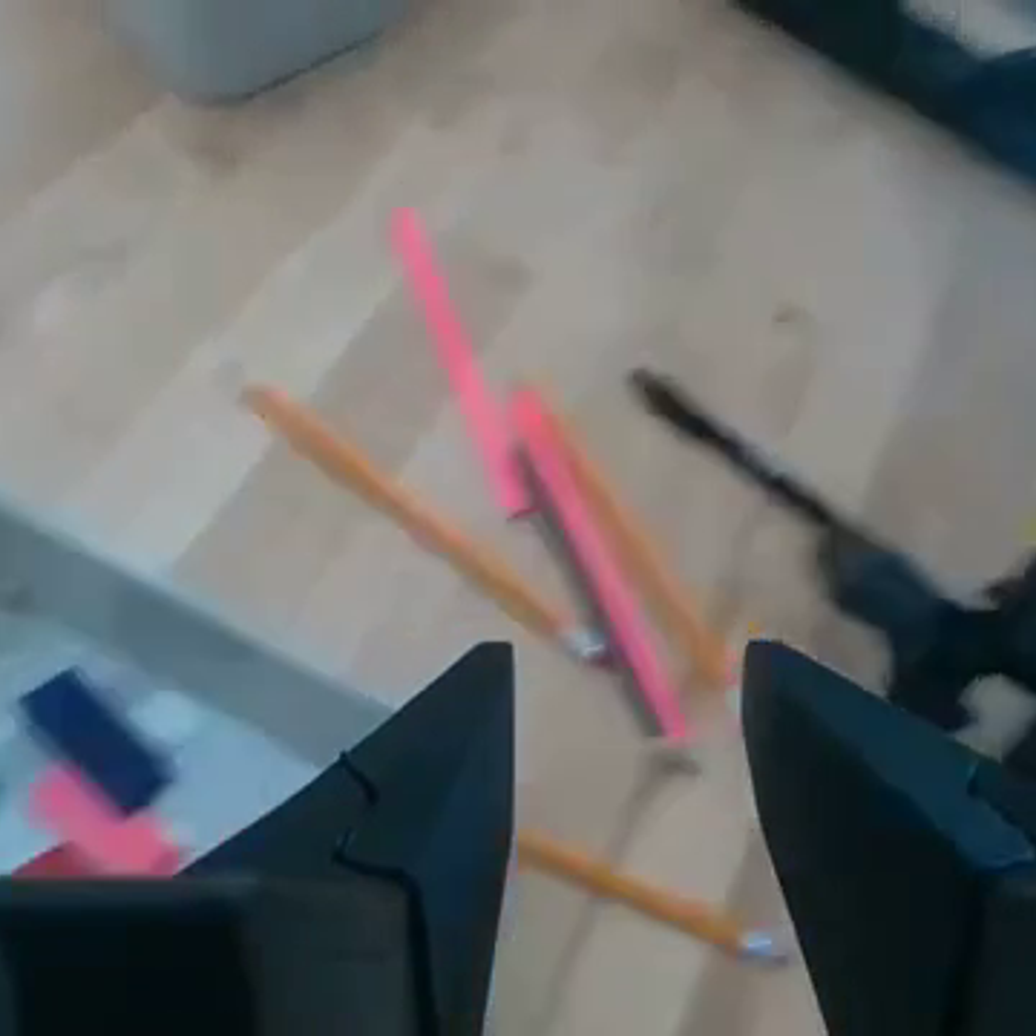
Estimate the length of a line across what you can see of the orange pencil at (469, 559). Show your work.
True size ≈ 17.1 cm
Opposite edges: (249, 389), (590, 653)
Size in pixels = √((590 − 249)² + (653 − 389)²) = 431 px
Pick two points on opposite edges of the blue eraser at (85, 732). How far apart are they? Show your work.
True size ≈ 5.2 cm
Opposite edges: (41, 688), (153, 800)
Size in pixels = √((153 − 41)² + (800 − 688)²) = 158 px
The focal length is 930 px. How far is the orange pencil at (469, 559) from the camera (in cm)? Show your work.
Distance = focal length × true size / size in pixels = 930 × 17.1 / 431 = 36.9 cm
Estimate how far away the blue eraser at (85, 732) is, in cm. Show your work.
Distance = focal length × true size / size in pixels = 930 × 5.2 / 158 = 30.6 cm
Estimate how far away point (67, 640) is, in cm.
31.2
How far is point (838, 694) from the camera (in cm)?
8.9
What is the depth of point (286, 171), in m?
0.425
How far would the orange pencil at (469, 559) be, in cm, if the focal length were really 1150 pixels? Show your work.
Distance = focal length × true size / size in pixels = 1150 × 17.1 / 431 = 45.6 cm
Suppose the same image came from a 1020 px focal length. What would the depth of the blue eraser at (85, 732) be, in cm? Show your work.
Distance = focal length × true size / size in pixels = 1020 × 5.2 / 158 = 33.6 cm
